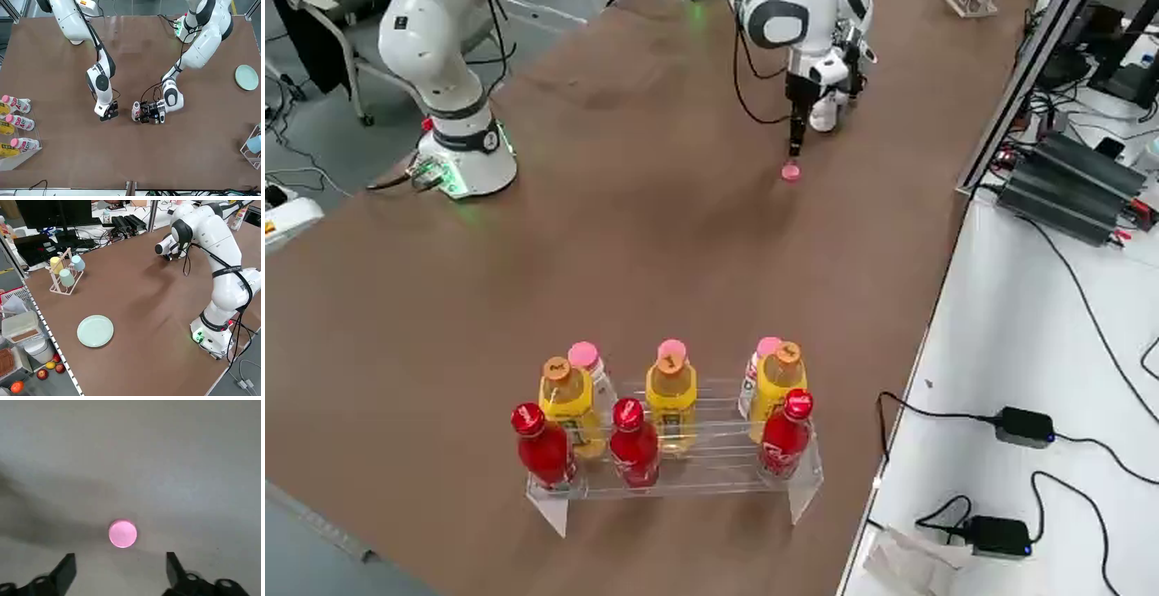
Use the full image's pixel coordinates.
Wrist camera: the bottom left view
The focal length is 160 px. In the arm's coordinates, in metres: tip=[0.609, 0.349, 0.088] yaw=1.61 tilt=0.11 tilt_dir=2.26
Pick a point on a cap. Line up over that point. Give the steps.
Cap: at (122, 532)
Spot straight below the gripper: (120, 533)
Offset right in the picture ≈ 0.003 m
Offset up in the picture ≈ 0.002 m
Picture right, in the arm's axes = (cos(yaw), sin(yaw)) = (cos(1.61), sin(1.61)) = (-0.039, 0.999)
Picture up, in the arm's axes = (-sin(yaw), cos(yaw)) = (-0.999, -0.039)
Move = offset right × picture right + offset up × picture up = 0.003 × (-0.039, 0.999) + 0.002 × (-0.999, -0.039) = (-0.002, 0.003) m
Target = tip + move = (0.609, 0.349) + (-0.002, 0.003) = (0.607, 0.352) m
Distance to move = √((-0.002)² + 0.003²) = 0.004 m
Lined up before moving (within 0.02 m)? 0.004 < 0.02, so yes
